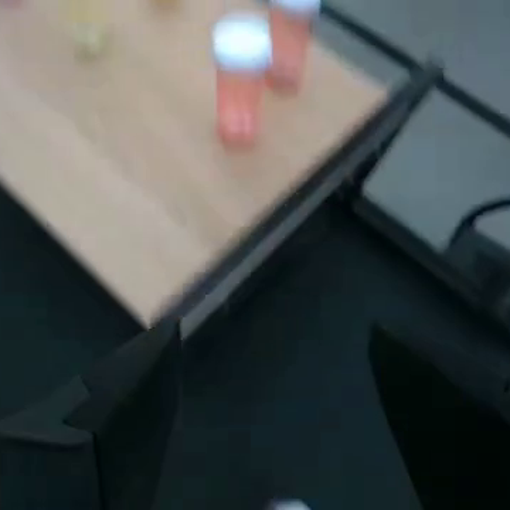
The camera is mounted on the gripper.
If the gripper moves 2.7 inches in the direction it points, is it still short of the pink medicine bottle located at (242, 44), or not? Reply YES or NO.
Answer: YES
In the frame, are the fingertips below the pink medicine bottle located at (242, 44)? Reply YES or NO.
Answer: YES
